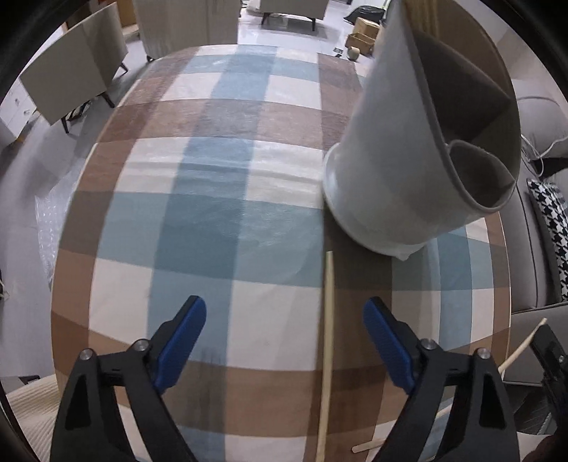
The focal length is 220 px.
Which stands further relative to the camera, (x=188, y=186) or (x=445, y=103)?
(x=188, y=186)

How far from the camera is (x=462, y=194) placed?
6.8 cm

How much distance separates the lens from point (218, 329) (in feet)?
0.45

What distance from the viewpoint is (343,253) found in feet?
0.54

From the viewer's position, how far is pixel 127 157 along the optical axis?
16.1 cm

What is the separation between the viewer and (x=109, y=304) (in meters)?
0.13

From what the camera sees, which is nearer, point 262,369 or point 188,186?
point 262,369

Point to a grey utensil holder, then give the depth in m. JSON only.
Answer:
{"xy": [408, 170], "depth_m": 0.083}

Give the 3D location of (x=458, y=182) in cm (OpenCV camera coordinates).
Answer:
(7.0, -2.4, 6.4)

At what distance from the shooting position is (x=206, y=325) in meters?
0.14

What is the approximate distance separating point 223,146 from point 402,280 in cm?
19.5

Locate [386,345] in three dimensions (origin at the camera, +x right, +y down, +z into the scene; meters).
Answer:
(0.045, 0.045, 0.080)

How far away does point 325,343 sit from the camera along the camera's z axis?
5.63 inches

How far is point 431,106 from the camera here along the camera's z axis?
0.171 ft

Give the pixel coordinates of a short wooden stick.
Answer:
(367, 444)

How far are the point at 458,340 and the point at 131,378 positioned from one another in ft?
0.87

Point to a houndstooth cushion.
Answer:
[553,227]

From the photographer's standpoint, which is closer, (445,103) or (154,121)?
(445,103)

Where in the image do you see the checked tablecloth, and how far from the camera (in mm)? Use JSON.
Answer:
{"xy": [220, 213], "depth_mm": 160}

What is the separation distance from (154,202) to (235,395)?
0.16 meters

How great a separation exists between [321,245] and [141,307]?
145mm
